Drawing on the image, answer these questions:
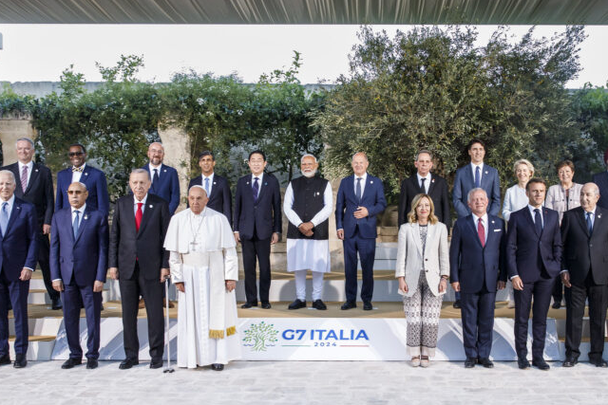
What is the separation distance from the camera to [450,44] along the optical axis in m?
9.16

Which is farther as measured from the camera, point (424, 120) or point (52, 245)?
point (424, 120)

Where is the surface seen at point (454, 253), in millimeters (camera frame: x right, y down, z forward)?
(1310, 447, 6423)

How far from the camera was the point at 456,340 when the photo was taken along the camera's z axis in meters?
6.75

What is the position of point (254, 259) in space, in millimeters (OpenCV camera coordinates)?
(-513, 588, 7634)

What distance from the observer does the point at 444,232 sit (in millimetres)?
6414

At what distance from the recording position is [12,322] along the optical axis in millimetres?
7300

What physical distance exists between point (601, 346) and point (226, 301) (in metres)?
3.32

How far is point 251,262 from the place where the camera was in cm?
758

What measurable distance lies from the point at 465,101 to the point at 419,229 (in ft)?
9.43

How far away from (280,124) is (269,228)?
4218 millimetres

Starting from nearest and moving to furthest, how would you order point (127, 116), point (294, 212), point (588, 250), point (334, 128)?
point (588, 250)
point (294, 212)
point (334, 128)
point (127, 116)

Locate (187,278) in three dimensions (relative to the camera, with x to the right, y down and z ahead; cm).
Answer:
(-99, 65, 631)

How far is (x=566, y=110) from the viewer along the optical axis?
9541 millimetres

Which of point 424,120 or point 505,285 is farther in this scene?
point 424,120

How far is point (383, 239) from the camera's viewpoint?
10.8m

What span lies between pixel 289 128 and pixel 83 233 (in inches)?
215

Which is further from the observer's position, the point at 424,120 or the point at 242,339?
the point at 424,120

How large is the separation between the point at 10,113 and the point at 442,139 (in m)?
6.84

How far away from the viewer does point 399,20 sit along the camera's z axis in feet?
31.9

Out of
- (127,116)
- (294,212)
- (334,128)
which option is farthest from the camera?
(127,116)

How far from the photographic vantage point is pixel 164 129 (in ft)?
37.5

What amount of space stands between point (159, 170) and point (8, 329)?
2.22 m
